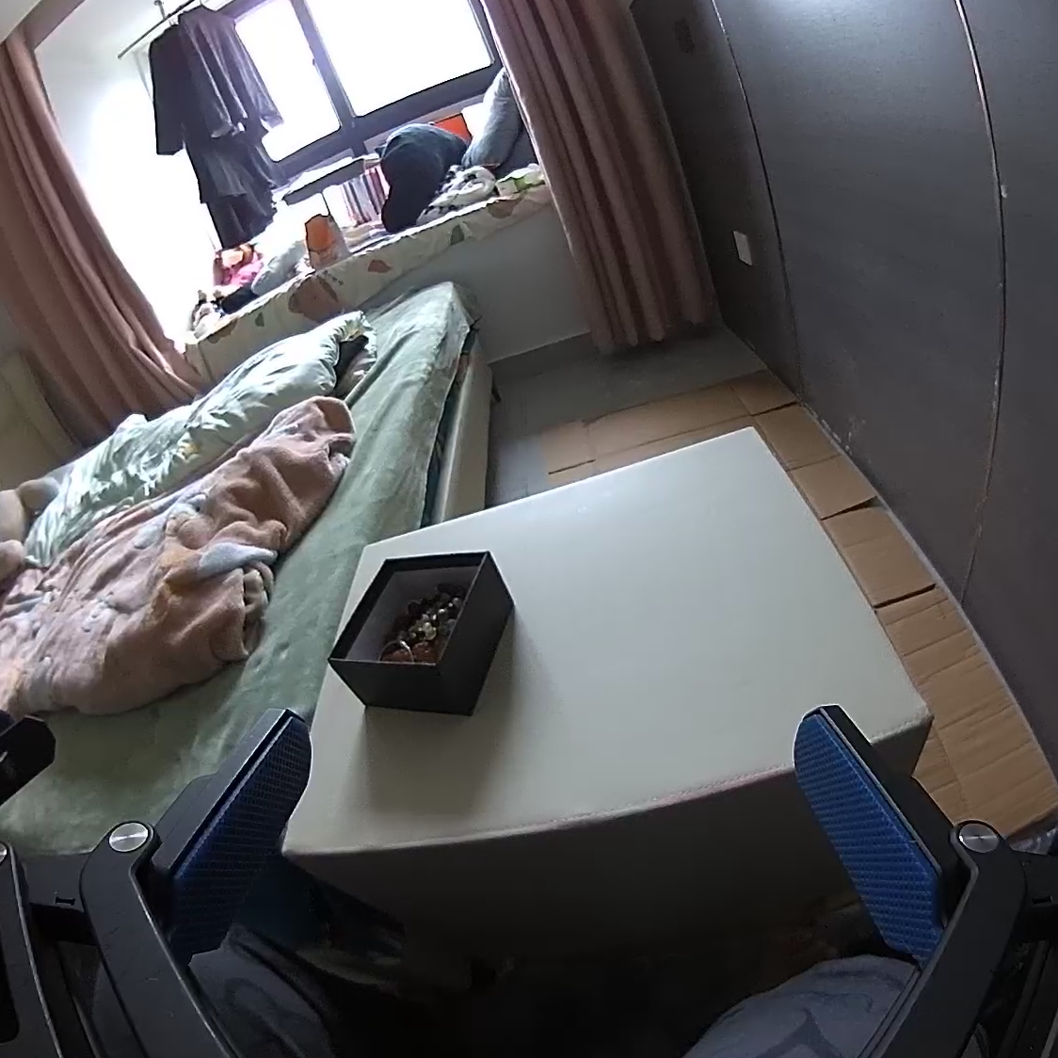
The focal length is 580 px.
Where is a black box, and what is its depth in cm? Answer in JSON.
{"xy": [449, 688], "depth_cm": 38.7}
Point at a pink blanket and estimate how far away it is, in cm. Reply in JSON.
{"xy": [156, 599], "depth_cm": 52.9}
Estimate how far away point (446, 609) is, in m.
0.449
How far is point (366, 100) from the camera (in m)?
2.048
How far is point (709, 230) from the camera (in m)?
1.585
